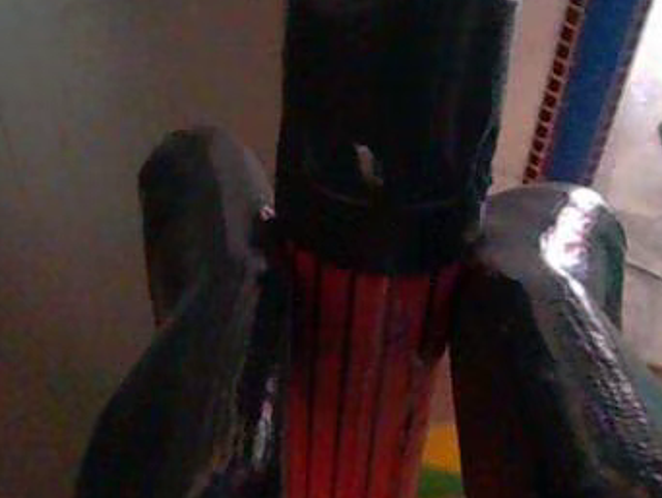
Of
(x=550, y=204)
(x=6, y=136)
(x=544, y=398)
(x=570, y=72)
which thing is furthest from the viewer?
(x=570, y=72)

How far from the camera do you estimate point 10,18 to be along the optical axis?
13.74 inches

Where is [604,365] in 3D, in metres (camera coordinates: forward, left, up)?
(0.067, -0.023, -0.010)

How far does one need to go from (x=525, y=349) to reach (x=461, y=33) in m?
0.028

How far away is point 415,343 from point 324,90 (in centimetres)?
3.5

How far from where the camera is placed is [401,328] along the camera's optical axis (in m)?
0.091

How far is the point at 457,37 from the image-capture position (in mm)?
68

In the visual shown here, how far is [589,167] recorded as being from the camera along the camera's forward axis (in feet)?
2.692

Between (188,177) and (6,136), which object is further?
(6,136)

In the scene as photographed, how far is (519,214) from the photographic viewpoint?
8.9 cm

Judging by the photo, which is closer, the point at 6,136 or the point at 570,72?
the point at 6,136

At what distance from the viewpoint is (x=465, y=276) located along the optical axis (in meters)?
0.087

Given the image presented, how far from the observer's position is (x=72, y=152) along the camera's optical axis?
423 mm

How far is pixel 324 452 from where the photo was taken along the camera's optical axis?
0.104 m

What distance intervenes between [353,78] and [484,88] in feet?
0.040

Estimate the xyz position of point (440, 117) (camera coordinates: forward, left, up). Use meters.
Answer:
(0.074, -0.010, 0.012)

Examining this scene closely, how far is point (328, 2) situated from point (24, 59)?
33.8 centimetres

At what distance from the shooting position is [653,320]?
1.009 m

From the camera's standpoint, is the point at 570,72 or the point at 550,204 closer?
the point at 550,204

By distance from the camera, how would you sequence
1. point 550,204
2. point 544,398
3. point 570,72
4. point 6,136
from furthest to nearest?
1. point 570,72
2. point 6,136
3. point 550,204
4. point 544,398

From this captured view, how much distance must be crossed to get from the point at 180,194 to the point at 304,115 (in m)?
0.024

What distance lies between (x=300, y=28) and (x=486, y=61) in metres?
0.017

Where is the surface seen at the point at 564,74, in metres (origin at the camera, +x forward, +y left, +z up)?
(0.761, -0.225, 0.170)
